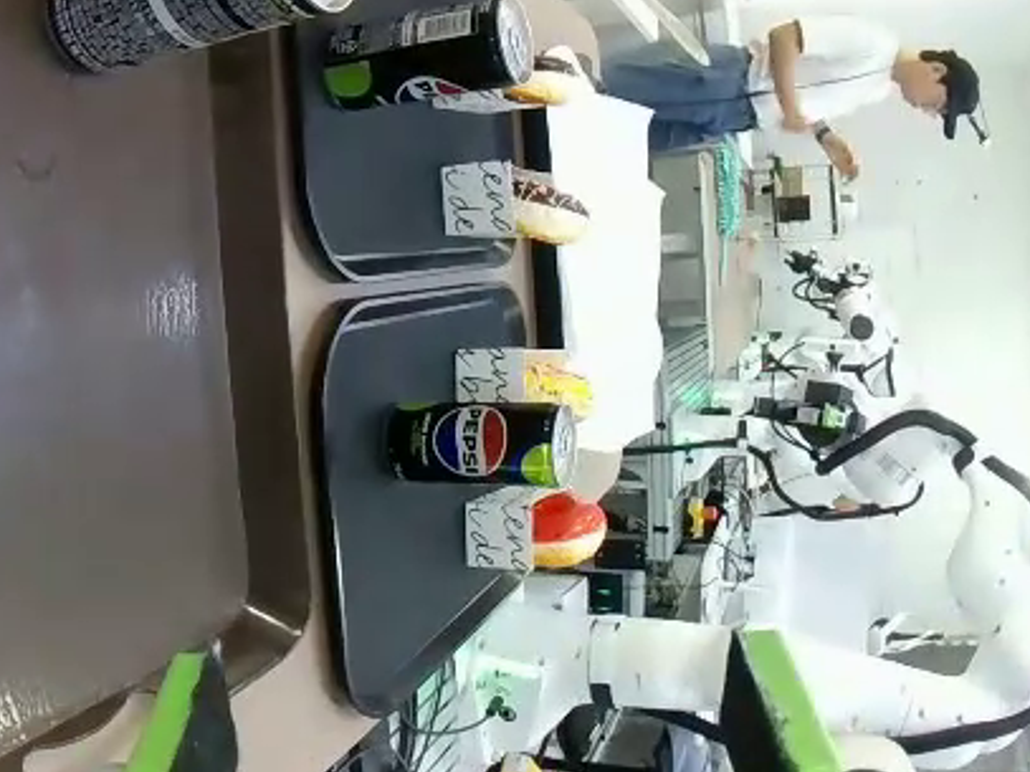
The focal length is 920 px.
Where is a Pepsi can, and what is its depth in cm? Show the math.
Pixel: (441, 444)
Endpoints: (387, 438), (574, 447)
Size in pixels = √((574 - 387)² + (447 - 438)²) = 187 px
Physical size ≈ 11.7 cm
Depth = focal length · physical size / size in pixels = 920 · 11.7 / 187 = 57.6 cm
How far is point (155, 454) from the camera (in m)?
0.389
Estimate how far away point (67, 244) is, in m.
0.342
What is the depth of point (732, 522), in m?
2.610
